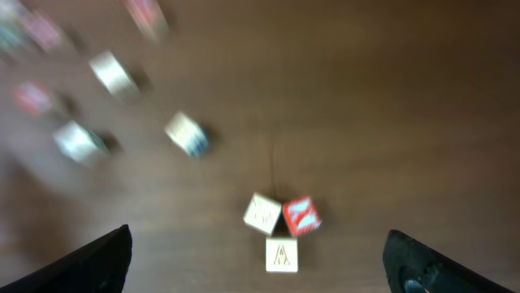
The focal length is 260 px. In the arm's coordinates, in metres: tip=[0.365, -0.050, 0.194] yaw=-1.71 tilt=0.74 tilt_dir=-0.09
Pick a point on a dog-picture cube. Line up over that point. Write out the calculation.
Dog-picture cube: pixel (264, 208)
Where the gripper would land: (266, 234)
Offset right in the image: about -0.001 m
Offset up in the image: about 0.025 m
Image right, in the arm's axes = (cos(yaw), sin(yaw)) = (cos(-1.71), sin(-1.71)) = (-0.139, -0.990)
Image up, in the arm's axes = (-sin(yaw), cos(yaw)) = (0.990, -0.139)
Move = offset right * image right + offset up * image up = -0.001 * (-0.139, -0.990) + 0.025 * (0.990, -0.139) = (0.025, -0.002) m
Target = tip + move = (0.365, -0.050) + (0.025, -0.002) = (0.390, -0.052) m
Distance to move = sqrt(0.025^2 + (-0.002)^2) = 0.025 m
Lined up before moving (within 0.02 m)? 0.025 >= 0.02, so no
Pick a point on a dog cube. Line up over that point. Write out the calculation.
Dog cube: pixel (280, 247)
Where the gripper would land: (266, 234)
Offset right in the image: about 0.015 m
Offset up in the image: about -0.011 m
Image right, in the arm's axes = (cos(yaw), sin(yaw)) = (cos(-1.71), sin(-1.71)) = (-0.139, -0.990)
Image up, in the arm's axes = (-sin(yaw), cos(yaw)) = (0.990, -0.139)
Move = offset right * image right + offset up * image up = 0.015 * (-0.139, -0.990) + (-0.011) * (0.990, -0.139) = (-0.013, -0.013) m
Target = tip + move = (0.365, -0.050) + (-0.013, -0.013) = (0.352, -0.063) m
Distance to move = sqrt((-0.013)^2 + (-0.013)^2) = 0.018 m
Lined up before moving (within 0.02 m)? 0.018 < 0.02, so yes
